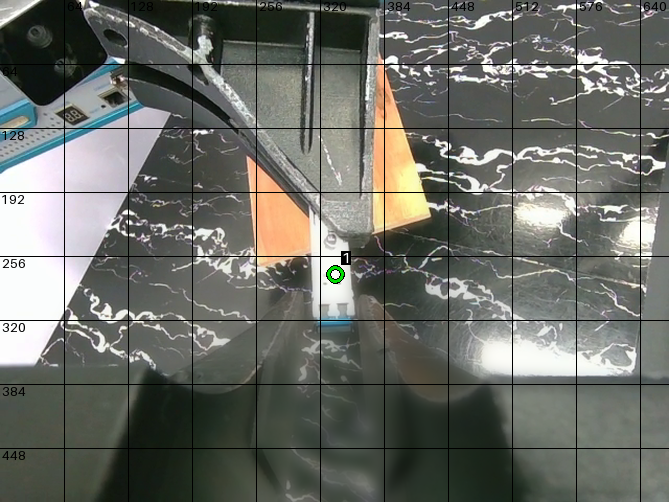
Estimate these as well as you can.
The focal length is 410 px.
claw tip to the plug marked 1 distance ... 16 mm
